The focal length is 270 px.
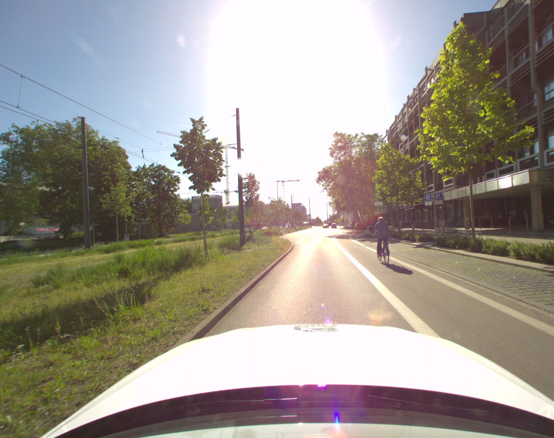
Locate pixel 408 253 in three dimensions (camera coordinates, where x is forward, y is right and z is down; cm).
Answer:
(1222, 644, 165)

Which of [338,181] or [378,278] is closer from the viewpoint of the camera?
[378,278]

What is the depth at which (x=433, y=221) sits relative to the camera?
1275 inches

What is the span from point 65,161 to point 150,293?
4542 centimetres

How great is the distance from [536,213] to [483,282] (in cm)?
1214

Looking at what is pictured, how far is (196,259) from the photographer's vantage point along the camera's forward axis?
34.1 feet

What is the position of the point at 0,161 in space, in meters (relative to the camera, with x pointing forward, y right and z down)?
(48.89, -43.32, -9.03)

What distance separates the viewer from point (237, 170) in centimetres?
1976

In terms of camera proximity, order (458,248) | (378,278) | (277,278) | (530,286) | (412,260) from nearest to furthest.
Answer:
(530,286)
(378,278)
(277,278)
(412,260)
(458,248)

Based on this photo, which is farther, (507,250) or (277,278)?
(507,250)

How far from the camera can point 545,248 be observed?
662cm

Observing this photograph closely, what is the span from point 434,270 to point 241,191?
47.3 feet

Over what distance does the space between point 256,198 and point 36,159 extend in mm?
44259

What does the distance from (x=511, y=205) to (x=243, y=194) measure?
2425 cm

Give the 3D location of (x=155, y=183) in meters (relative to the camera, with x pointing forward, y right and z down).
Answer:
(63.13, -26.36, -7.74)

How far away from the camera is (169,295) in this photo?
589 cm

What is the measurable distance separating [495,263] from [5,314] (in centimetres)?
1213

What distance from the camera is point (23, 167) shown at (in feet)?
173

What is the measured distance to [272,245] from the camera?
18.2 m

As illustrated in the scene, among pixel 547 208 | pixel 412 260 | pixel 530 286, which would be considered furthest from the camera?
pixel 547 208

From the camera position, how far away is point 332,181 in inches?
1733

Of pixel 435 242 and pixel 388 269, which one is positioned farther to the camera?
pixel 435 242

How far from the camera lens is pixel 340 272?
26.6 feet
